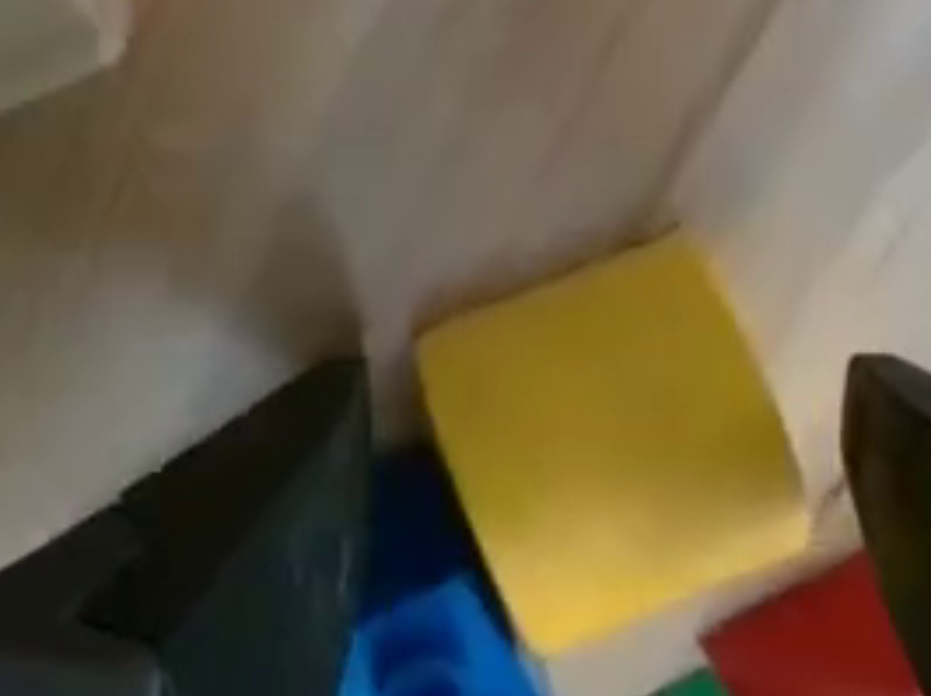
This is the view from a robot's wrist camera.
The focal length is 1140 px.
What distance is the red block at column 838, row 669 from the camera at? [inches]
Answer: Looks like 5 inches.
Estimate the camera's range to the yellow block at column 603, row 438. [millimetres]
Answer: Approximately 100 millimetres.
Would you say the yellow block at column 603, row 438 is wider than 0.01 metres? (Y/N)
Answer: Y
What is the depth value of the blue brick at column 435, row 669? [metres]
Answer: 0.11 metres, roughly.
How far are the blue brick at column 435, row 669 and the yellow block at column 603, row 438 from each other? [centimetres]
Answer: ~3 centimetres
